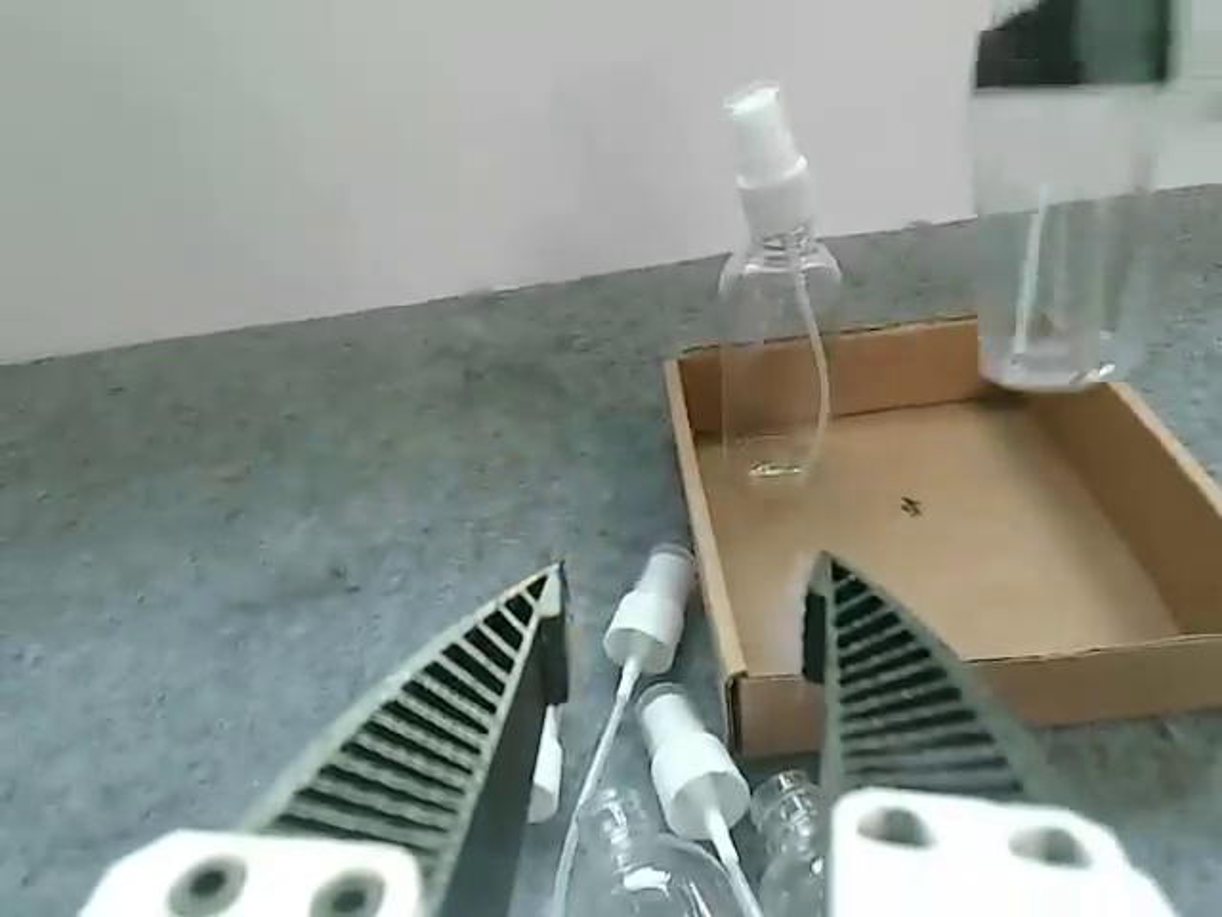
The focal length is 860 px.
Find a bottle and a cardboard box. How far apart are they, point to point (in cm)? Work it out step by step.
Bottle: pixel (778, 287), depth ≈ 28.1 cm
Cardboard box: pixel (1045, 526), depth ≈ 30.2 cm
Gap in the image plane ≈ 12.6 cm
Depth gap = 30.2 - 28.1 = 2.1 cm
Distance = √(gap in the image plane² + depth gap²) = √(12.6² + 2.1²) = 12.8 cm
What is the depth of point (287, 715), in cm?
27.8
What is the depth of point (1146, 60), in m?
0.152
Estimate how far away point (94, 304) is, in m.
0.457
